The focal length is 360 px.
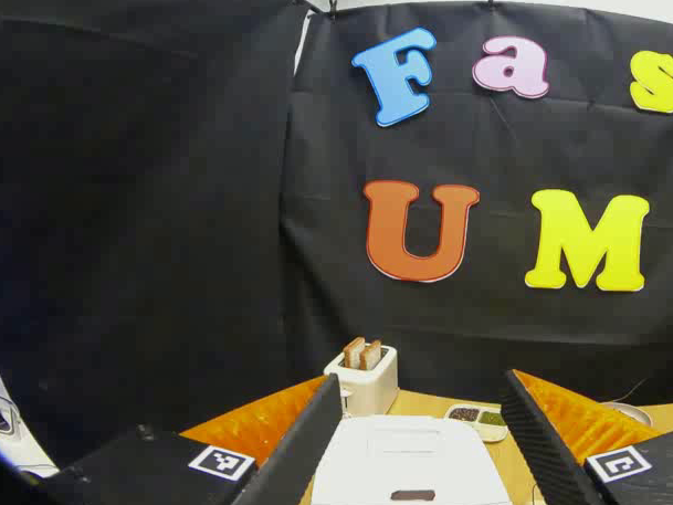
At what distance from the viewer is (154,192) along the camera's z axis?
75.8 cm

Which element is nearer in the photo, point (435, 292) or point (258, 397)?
point (435, 292)

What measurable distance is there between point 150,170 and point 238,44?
1.486 feet

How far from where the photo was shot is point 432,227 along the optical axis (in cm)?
88.7

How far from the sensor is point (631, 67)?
1.900ft

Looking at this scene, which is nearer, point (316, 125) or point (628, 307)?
point (628, 307)

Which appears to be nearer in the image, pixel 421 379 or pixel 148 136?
pixel 148 136

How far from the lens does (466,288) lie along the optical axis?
85.4cm

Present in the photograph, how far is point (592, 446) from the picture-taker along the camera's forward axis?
0.069 meters

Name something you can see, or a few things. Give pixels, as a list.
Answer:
- black cloth [116, 187]

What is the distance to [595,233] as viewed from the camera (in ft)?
2.289

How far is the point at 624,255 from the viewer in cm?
65.8

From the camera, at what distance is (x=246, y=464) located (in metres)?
0.076

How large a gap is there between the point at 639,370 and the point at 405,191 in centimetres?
85.8

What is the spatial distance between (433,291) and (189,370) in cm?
71.2

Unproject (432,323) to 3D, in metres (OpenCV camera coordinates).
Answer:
(0.245, 0.216, 0.891)

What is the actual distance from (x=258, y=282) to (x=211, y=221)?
0.777 feet

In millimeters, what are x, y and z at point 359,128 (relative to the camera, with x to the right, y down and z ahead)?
(53, -399, 955)
